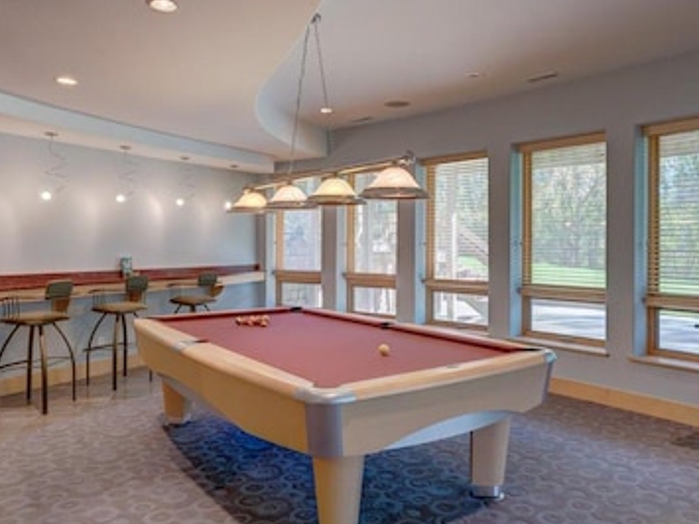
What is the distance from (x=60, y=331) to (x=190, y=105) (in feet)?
7.87

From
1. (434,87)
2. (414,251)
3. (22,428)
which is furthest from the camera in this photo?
(414,251)

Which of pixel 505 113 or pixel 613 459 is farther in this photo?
pixel 505 113

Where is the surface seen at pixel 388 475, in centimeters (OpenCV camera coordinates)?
(25, 127, 342)

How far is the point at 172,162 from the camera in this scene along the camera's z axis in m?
7.03

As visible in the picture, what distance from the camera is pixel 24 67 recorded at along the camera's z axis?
3.81 meters

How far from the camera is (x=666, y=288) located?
4.53 meters

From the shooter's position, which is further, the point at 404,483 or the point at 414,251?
the point at 414,251

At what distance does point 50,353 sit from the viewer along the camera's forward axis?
5673mm

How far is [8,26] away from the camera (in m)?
3.06

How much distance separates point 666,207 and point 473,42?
7.07 ft

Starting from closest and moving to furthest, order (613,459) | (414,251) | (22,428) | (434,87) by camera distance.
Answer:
(613,459) < (22,428) < (434,87) < (414,251)

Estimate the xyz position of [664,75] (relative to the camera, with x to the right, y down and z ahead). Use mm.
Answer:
(2520, -1491, 4276)

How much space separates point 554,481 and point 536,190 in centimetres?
301

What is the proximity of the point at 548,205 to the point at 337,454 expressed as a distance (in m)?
3.88

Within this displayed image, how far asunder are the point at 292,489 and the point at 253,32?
259 cm

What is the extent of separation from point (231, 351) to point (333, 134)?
463cm

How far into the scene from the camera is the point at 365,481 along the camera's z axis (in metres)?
3.32

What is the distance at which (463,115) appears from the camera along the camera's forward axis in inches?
228

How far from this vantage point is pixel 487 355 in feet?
9.77

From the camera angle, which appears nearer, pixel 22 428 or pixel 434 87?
pixel 22 428

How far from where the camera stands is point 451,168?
612 centimetres

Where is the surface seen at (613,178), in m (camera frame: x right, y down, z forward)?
(2.27, -0.73, 4.65)
